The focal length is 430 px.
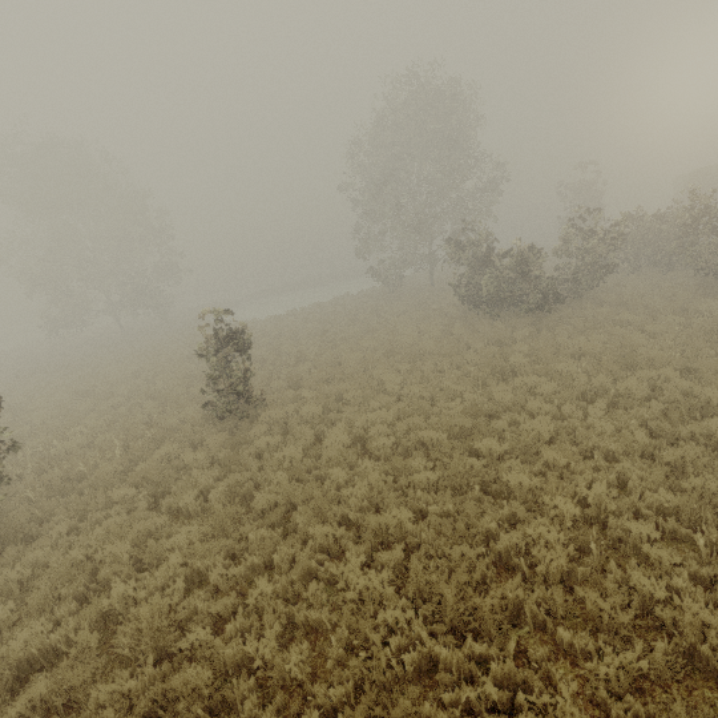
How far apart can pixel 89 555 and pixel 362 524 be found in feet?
16.8

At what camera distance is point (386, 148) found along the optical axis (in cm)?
3086

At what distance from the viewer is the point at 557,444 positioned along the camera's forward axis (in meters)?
8.24

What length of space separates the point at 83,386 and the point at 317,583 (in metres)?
21.4

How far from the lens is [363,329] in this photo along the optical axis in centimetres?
2347

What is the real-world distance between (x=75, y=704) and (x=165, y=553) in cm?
248

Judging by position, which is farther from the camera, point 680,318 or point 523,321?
point 523,321

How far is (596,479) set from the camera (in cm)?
715

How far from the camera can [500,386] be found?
11.1 m

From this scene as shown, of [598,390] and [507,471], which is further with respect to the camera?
[598,390]

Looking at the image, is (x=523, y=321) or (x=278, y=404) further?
(x=523, y=321)

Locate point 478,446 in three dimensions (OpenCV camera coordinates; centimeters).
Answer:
(237, 175, 832)

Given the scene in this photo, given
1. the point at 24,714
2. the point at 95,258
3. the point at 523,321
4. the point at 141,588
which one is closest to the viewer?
the point at 24,714

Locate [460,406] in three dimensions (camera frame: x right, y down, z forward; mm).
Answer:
(2608, 1228, 10746)

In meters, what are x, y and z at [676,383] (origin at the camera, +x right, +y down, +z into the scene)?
(7.25, 0.58, 9.51)

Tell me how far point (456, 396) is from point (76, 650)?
9683mm

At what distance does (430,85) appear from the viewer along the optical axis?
2757 cm

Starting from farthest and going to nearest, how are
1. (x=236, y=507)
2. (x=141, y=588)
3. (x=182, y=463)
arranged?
1. (x=182, y=463)
2. (x=236, y=507)
3. (x=141, y=588)

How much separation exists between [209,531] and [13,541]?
4.57m
